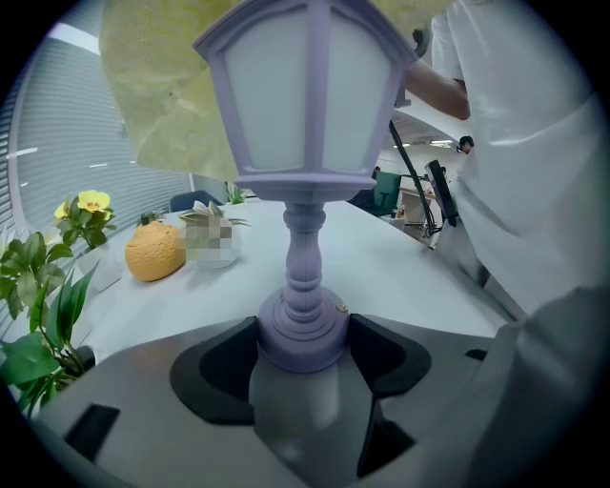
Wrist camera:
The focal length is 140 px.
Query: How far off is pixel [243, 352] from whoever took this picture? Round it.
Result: 7 cm
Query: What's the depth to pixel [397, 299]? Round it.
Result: 13 cm
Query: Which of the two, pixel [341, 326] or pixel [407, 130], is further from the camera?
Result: pixel [407, 130]
